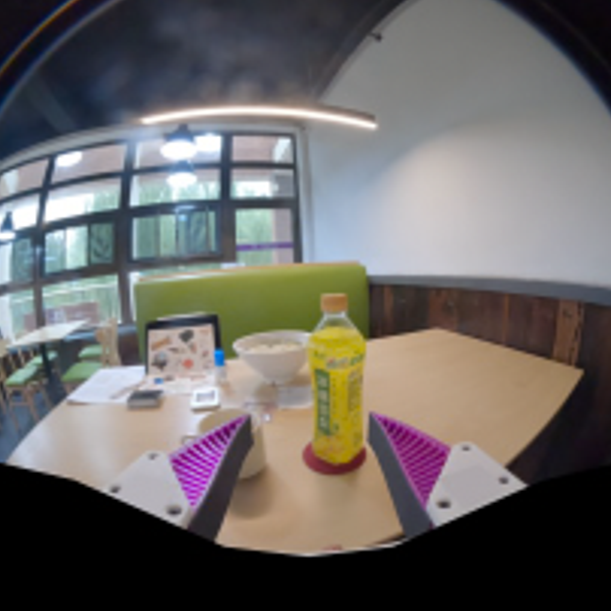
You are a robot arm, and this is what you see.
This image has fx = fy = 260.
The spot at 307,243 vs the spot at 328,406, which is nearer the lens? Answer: spot at 328,406
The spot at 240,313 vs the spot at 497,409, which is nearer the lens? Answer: spot at 497,409
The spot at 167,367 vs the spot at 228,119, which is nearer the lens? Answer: spot at 167,367
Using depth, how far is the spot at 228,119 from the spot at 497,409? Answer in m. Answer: 3.75
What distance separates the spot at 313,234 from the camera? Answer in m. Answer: 3.18
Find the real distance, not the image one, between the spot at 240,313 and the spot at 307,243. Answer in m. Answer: 2.08
